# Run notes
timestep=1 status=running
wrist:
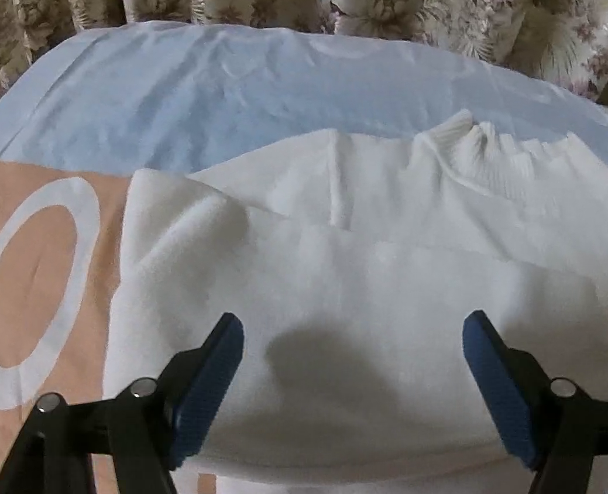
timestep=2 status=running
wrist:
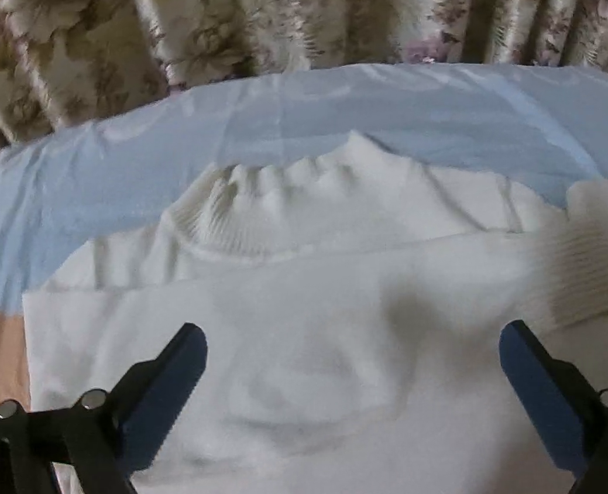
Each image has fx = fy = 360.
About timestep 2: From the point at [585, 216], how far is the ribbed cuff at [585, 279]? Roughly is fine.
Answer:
roughly 6 cm
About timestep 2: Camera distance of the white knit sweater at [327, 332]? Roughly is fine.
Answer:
Maybe 20 cm.
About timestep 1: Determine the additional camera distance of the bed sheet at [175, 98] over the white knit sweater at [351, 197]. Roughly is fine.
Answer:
That's about 6 cm.
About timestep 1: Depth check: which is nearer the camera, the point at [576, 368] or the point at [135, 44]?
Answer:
I'd say the point at [576, 368].
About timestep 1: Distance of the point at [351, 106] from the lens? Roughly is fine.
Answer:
26 cm from the camera.
